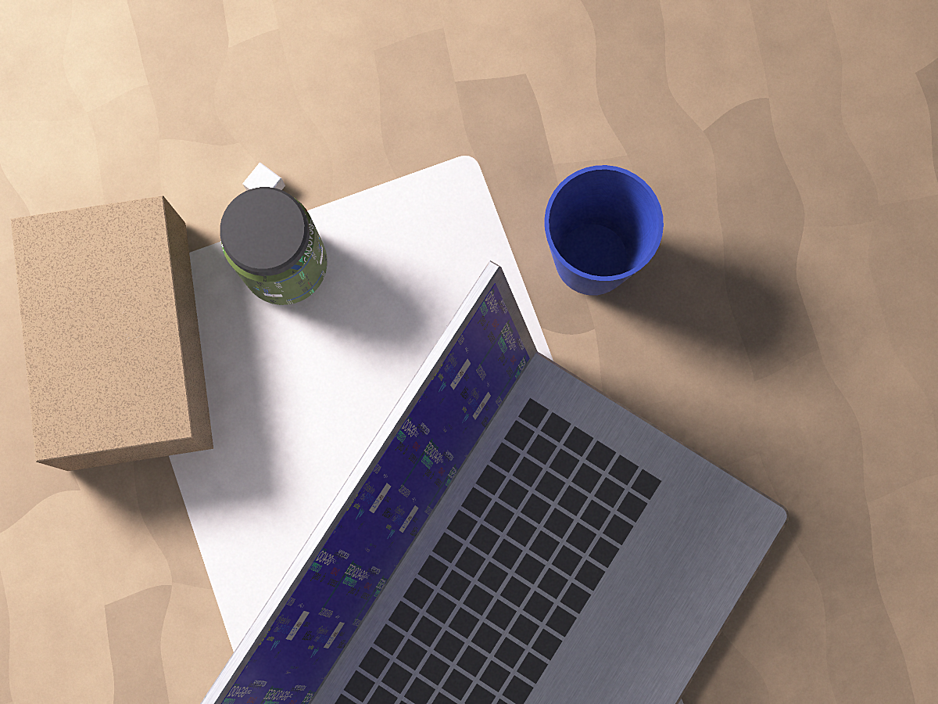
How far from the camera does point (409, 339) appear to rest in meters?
1.066

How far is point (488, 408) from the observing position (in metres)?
1.014

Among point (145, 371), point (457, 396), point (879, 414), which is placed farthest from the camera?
point (879, 414)

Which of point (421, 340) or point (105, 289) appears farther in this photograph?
point (421, 340)

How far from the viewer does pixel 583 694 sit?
1011 mm

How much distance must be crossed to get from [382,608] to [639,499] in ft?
0.647

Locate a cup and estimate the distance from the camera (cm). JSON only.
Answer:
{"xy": [602, 228], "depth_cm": 107.4}

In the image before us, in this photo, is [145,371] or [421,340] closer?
[145,371]

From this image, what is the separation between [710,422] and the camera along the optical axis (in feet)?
3.457

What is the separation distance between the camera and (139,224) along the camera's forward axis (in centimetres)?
100.3

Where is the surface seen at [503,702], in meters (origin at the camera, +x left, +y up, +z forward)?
(-0.024, -0.244, 1.010)

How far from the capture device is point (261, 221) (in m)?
0.972

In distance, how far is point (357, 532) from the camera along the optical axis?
888 millimetres

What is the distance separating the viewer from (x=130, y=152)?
1.092 meters

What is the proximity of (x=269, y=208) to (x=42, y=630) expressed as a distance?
34.6cm

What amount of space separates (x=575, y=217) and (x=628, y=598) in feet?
0.903

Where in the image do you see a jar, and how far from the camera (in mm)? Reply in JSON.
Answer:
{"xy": [273, 246], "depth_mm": 969}

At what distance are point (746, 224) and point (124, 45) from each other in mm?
490

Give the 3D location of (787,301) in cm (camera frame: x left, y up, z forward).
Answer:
(-23.5, 3.7, 106.8)
